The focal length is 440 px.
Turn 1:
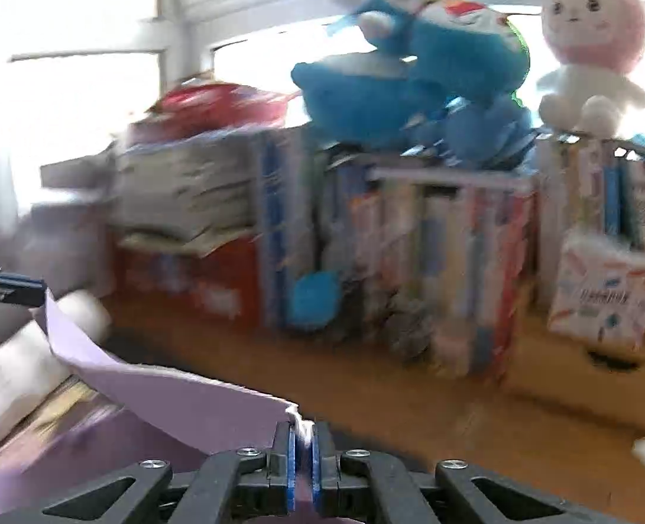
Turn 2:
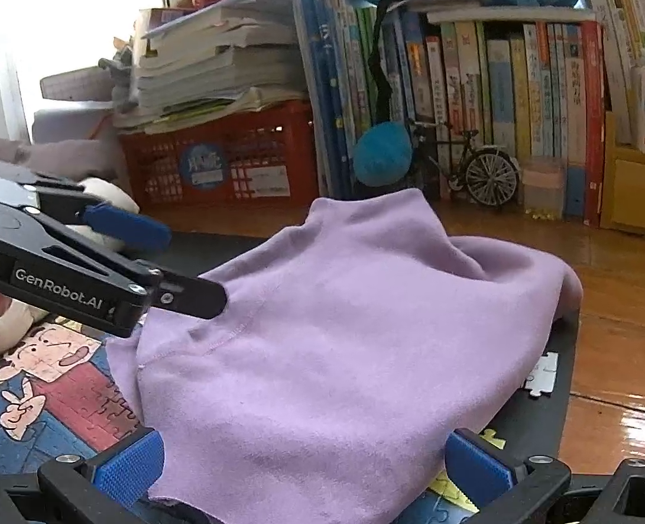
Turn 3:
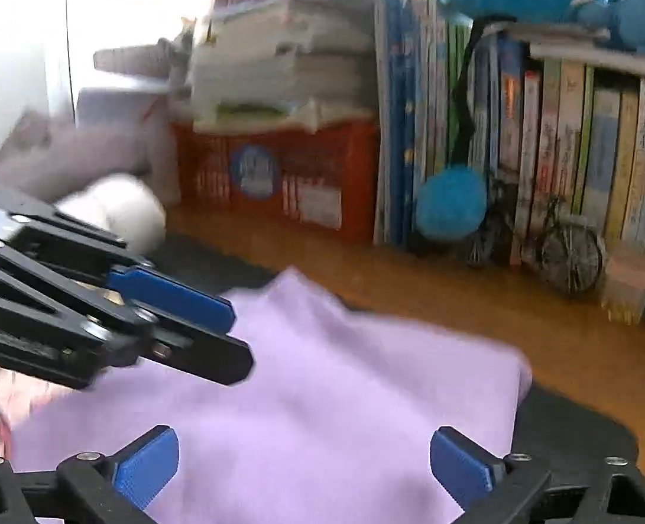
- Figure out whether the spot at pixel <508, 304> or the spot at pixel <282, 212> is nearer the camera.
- Should be the spot at pixel <508, 304>.
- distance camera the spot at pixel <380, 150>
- I'd estimate 474 mm.
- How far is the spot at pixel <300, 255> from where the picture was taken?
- About 474 mm from the camera.
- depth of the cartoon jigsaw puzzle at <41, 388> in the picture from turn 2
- Around 252 mm.
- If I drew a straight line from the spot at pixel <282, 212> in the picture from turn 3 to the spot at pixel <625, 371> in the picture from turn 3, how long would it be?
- Looks like 440 mm.
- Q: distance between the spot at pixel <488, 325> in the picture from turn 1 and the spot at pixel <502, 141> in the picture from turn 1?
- Around 220 mm.
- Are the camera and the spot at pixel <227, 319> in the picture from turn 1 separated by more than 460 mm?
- Yep
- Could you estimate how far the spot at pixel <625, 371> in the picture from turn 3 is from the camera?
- Close to 275 mm.
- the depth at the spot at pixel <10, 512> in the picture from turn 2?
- Somewhere near 53 mm.
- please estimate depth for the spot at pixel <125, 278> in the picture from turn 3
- Around 188 mm.
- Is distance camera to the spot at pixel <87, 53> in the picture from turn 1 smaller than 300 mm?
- Nope
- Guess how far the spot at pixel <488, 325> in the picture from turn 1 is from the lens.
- It's roughly 503 mm from the lens.
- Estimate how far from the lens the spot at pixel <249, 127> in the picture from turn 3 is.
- About 464 mm from the camera.
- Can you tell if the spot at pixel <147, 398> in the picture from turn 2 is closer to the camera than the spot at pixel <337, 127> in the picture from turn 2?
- Yep
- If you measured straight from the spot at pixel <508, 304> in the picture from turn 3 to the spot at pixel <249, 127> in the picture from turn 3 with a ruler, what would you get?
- Looks like 317 mm.
